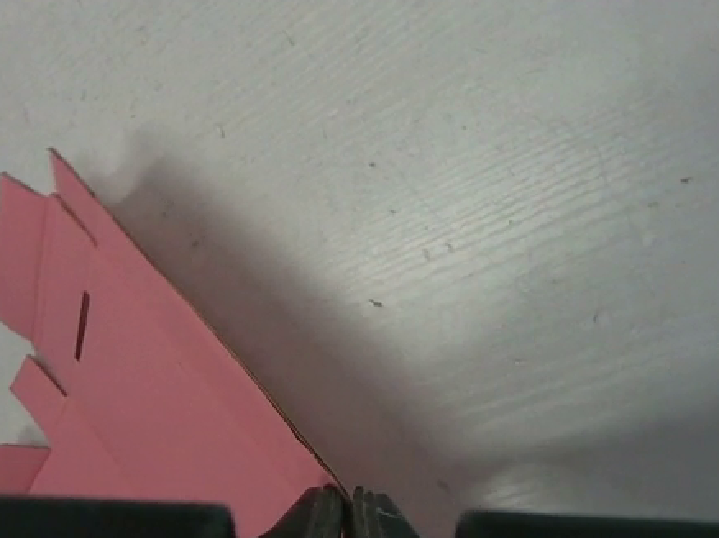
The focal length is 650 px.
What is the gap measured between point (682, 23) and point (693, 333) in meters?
0.068

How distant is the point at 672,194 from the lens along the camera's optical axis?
0.467 feet

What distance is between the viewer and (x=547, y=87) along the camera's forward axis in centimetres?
14.9

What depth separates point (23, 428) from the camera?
26.7 cm

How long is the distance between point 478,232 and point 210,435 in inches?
4.04

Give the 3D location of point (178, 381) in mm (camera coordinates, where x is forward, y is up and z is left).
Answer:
(200, -34, 56)

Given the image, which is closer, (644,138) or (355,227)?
(644,138)

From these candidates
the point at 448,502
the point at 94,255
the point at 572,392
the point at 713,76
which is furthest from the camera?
the point at 94,255

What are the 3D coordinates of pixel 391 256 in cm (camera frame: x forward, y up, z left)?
(17.6, 0.3, -0.9)

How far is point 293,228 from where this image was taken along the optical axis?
188 millimetres

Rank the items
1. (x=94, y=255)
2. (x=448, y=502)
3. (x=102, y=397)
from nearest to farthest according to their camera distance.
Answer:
1. (x=448, y=502)
2. (x=94, y=255)
3. (x=102, y=397)

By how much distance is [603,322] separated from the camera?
15.4 centimetres

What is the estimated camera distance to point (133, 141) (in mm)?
210

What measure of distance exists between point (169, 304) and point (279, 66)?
7.7 centimetres

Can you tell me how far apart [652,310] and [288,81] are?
0.112m

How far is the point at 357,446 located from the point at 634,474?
2.97 inches

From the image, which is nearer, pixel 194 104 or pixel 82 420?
pixel 194 104

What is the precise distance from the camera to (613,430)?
159mm

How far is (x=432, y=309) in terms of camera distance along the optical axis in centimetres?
17.3

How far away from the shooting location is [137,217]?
0.216 metres

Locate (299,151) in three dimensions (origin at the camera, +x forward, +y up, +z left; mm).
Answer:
(182, 33, 17)

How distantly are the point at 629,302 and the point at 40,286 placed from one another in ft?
0.624

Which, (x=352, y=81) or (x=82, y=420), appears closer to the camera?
(x=352, y=81)
